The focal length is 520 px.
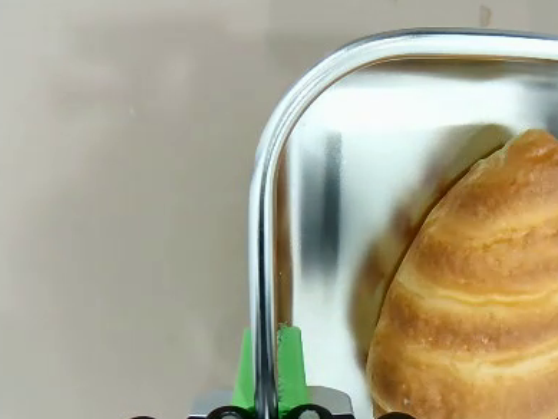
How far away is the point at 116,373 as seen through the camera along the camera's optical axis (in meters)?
0.309

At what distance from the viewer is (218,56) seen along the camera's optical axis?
0.267m

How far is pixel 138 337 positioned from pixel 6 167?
13.1cm

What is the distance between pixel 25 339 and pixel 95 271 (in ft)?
0.245

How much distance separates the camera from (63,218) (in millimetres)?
287

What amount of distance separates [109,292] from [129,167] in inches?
3.01

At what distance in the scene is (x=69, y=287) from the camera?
0.297 m

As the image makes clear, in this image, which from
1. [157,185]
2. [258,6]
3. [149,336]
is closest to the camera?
[258,6]

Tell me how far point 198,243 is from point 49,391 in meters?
0.152

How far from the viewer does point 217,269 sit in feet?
0.962

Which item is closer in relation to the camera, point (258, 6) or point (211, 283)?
point (258, 6)

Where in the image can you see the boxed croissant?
(488, 303)

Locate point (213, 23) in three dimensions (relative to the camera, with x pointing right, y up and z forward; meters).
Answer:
(-0.035, 0.098, 0.263)

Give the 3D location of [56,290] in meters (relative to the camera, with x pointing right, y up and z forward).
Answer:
(-0.136, -0.049, 0.297)

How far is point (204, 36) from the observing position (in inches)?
10.42

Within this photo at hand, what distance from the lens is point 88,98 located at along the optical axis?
10.70 inches

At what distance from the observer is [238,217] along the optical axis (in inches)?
11.27

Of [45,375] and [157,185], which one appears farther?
[45,375]
